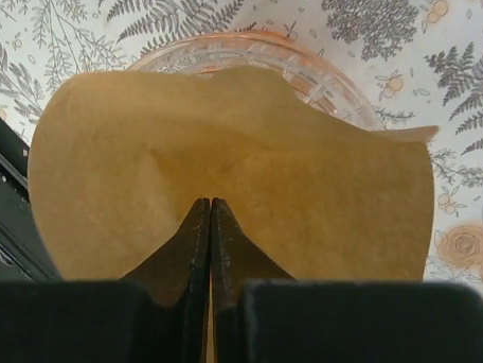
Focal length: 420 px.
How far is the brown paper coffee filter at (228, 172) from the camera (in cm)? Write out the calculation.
Actual size ~ 10.4 cm
Endpoints: (29, 172), (431, 174)
Size in the image = sqrt((431 - 29)**2 + (174 - 172)**2) = 402 px
Depth = focal length * actual size / size in the image = 420 * 10.4 / 402 = 10.9 cm
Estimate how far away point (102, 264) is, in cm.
12.3
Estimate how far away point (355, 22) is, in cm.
30.5
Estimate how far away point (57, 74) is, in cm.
34.7
